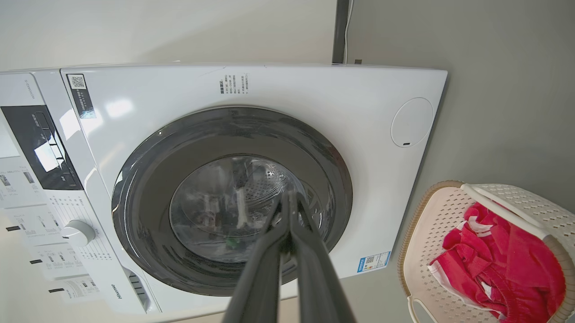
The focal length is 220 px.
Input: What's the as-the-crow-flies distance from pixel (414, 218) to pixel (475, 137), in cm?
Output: 19.2 centimeters.
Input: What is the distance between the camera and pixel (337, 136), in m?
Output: 0.445 meters.
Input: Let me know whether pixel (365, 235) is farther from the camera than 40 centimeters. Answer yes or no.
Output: Yes.
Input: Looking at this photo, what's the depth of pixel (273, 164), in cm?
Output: 45.9 centimeters.
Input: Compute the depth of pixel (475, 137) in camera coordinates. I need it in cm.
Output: 40.7 centimeters.
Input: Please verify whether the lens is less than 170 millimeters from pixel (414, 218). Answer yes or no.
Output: No.
